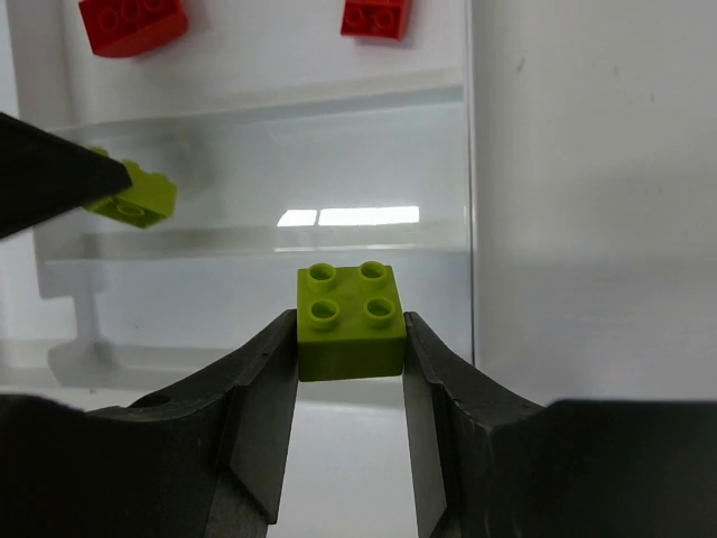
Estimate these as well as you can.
<question>Can you tell me whether point (202, 232) or point (570, 389) is closer to the camera? Reply in plain English.</question>
<answer>Between point (202, 232) and point (570, 389), the one closer to the camera is point (570, 389).</answer>
<question>Where along the depth axis is point (419, 48), counting from the camera? Reply in plain English.</question>
<answer>The distance between the camera and point (419, 48) comes out to 23.8 centimetres.</answer>
<question>Tell me the distance between the camera and point (624, 105). Reply in plain English.</question>
<answer>Point (624, 105) lies at roughly 22.2 centimetres from the camera.</answer>
